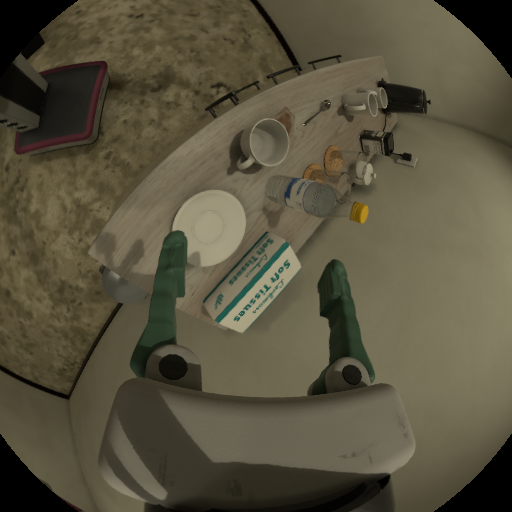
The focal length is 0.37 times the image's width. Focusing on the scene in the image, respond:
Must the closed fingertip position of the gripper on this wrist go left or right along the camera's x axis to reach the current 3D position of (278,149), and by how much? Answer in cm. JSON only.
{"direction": "right", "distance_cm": 4.2}

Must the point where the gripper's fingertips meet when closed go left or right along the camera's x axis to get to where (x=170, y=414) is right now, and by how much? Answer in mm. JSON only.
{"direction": "left", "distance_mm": 19}

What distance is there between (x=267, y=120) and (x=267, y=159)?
0.263ft

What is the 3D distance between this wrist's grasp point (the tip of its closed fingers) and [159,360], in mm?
98

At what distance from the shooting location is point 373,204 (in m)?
0.524

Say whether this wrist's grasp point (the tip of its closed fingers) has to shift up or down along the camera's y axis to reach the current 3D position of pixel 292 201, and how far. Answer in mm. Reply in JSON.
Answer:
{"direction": "up", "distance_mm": 105}

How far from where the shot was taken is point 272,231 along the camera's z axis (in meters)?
0.458

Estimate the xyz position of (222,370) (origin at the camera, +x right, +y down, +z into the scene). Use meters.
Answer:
(-0.096, 0.329, 0.466)

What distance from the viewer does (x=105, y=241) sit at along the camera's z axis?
0.240 meters

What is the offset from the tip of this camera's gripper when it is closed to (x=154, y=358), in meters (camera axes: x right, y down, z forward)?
(-0.033, 0.029, -0.088)

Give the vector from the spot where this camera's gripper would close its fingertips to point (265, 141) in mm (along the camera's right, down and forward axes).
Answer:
(18, -230, 187)

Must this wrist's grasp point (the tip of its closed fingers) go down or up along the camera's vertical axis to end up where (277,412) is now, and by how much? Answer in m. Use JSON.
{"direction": "down", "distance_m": 0.032}

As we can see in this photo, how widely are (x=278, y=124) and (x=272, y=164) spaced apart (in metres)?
0.077

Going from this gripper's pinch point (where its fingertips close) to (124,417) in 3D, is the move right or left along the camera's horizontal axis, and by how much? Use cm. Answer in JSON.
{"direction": "left", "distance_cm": 2.9}

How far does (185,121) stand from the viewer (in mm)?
820

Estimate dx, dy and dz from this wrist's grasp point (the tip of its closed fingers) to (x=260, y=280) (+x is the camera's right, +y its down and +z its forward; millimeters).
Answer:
(8, 48, 261)

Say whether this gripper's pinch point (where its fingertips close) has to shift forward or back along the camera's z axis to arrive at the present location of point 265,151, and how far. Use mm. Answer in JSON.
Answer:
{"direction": "forward", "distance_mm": 194}

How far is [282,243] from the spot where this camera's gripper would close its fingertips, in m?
0.269

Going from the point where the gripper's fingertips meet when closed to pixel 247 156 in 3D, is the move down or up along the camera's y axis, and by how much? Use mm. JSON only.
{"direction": "up", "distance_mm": 176}

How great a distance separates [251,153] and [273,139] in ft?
0.280
